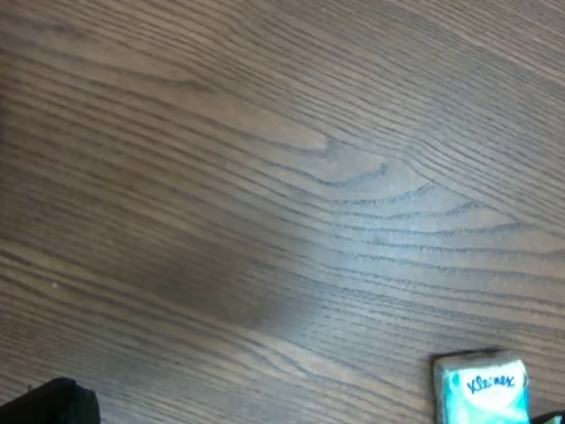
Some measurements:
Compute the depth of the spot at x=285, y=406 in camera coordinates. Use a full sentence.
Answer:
The spot at x=285, y=406 appears at a camera distance of 29.4 cm.
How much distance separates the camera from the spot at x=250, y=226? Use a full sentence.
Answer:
The spot at x=250, y=226 appears at a camera distance of 29.2 cm.
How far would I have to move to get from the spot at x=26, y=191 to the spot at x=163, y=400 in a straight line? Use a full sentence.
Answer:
The direct distance between the spot at x=26, y=191 and the spot at x=163, y=400 works out to 14.1 cm.
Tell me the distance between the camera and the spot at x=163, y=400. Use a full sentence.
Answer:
From the lens, the spot at x=163, y=400 is about 29.0 cm away.
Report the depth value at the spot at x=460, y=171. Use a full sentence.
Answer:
Measured from the camera, the spot at x=460, y=171 is 29.8 cm away.
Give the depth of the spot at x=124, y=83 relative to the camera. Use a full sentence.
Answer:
Along the camera's viewing axis, the spot at x=124, y=83 is 28.8 cm out.
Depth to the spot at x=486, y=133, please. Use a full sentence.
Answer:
In camera coordinates, the spot at x=486, y=133 has a depth of 29.9 cm.
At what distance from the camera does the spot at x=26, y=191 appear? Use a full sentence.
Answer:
Seen from the camera, the spot at x=26, y=191 lies at a depth of 28.6 cm.
